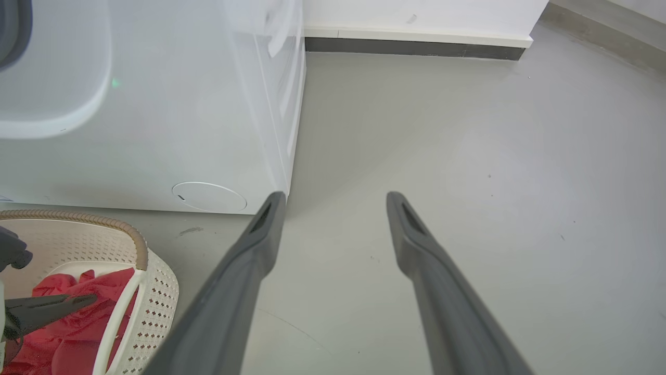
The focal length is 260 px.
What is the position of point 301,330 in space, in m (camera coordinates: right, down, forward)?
(-0.046, 0.228, 0.392)

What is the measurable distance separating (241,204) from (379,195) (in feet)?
0.882

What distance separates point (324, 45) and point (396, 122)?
362mm

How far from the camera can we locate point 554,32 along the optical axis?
90.2 cm

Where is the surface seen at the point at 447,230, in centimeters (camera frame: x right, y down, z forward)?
(22.1, 8.9, 48.3)

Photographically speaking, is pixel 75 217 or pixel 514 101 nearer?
pixel 75 217

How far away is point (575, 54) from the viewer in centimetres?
82.0

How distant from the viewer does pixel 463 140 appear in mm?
607

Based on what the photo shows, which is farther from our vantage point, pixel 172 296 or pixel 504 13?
pixel 504 13

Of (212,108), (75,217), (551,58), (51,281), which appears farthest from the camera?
(551,58)

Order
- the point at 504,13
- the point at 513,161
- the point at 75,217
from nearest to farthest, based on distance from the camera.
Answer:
the point at 75,217 → the point at 513,161 → the point at 504,13

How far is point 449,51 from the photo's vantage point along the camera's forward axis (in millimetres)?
776

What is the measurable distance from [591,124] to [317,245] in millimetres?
780

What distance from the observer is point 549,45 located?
33.39 inches

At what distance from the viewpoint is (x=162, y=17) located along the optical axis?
0.594 feet

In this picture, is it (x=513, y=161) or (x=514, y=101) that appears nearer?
(x=513, y=161)

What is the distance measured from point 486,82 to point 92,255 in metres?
1.001

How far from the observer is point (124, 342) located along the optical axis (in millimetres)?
258

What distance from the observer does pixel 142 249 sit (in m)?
0.304

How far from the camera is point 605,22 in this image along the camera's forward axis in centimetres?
82.8

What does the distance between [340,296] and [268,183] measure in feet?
0.722

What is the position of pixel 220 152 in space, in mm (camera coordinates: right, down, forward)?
(-136, -39, 314)

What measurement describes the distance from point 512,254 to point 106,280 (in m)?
0.683
